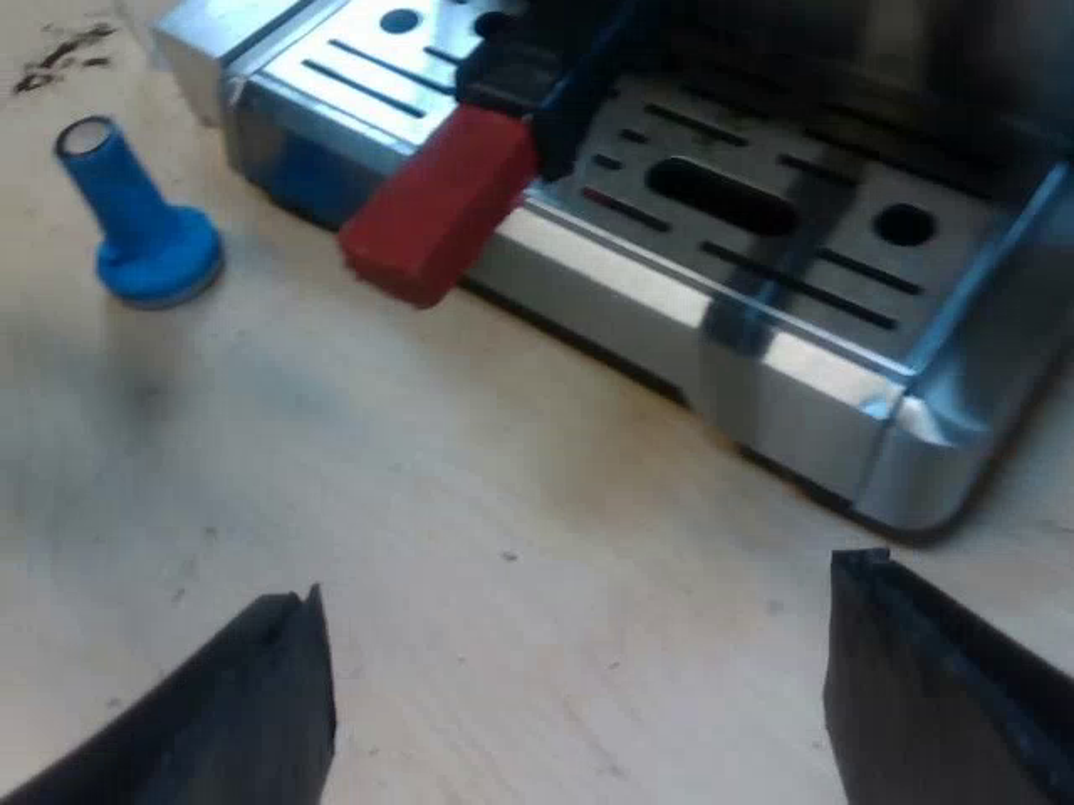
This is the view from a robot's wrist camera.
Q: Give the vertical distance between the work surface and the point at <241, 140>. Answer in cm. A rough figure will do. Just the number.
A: 3
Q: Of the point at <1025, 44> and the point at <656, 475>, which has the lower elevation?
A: point at <656, 475>
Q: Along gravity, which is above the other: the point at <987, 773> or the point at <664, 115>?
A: point at <987, 773>
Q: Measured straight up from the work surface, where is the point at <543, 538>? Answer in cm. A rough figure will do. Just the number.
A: 0
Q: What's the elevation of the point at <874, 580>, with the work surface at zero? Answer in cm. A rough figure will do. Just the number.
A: 20
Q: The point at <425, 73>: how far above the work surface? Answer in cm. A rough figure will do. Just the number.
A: 6
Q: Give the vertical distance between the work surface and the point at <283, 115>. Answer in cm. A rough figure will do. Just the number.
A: 5
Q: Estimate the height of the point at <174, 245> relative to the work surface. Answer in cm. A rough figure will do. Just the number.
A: 2
